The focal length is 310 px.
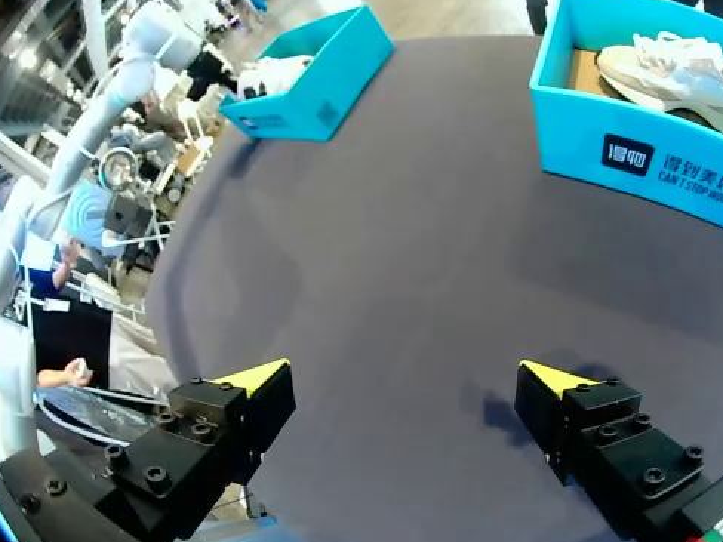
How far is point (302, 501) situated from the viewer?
371 mm

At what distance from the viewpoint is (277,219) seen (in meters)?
0.58

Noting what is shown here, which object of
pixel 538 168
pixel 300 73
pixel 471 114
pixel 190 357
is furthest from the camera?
pixel 190 357

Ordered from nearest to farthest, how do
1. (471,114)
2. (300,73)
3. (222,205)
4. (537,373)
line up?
(537,373), (471,114), (300,73), (222,205)

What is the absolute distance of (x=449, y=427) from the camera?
307 mm

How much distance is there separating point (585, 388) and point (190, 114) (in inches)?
108.25

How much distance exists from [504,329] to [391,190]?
0.26 m

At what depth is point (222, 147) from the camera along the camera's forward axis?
2.964ft

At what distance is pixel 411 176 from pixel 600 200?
0.27m

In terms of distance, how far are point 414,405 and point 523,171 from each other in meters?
0.32

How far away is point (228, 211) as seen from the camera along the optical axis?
71.2 centimetres

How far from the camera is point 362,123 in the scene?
0.55m

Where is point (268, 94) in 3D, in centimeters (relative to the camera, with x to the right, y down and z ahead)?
(-20.9, -36.7, 56.5)

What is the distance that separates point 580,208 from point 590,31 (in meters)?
0.33

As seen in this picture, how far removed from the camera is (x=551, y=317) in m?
0.28

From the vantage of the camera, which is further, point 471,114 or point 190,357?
point 190,357

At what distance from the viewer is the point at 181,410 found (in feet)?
0.24

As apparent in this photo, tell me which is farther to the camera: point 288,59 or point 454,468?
point 288,59

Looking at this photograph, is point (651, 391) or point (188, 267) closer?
point (651, 391)

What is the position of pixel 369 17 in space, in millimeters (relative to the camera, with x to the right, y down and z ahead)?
(-5, -542, 508)

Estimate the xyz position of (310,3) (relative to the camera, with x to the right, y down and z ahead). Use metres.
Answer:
(-1.051, -4.343, 3.701)

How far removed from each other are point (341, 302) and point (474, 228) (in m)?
0.21

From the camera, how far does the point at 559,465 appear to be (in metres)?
0.06
